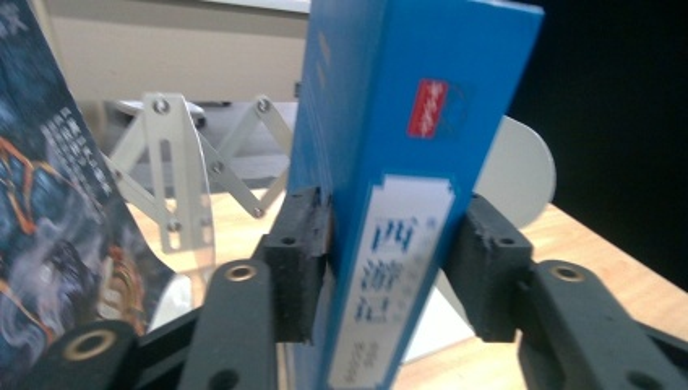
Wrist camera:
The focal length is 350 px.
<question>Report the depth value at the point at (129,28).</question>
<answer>113.9cm</answer>
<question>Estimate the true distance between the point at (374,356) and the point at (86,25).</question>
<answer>140.4cm</answer>
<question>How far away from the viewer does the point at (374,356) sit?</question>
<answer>10.7cm</answer>
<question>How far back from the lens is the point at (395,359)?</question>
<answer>11.2cm</answer>
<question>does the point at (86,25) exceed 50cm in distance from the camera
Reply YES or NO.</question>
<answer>YES</answer>
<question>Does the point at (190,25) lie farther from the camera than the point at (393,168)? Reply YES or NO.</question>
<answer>YES</answer>
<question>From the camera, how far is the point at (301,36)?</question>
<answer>138.7cm</answer>
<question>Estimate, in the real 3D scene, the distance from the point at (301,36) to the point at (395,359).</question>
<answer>145.7cm</answer>
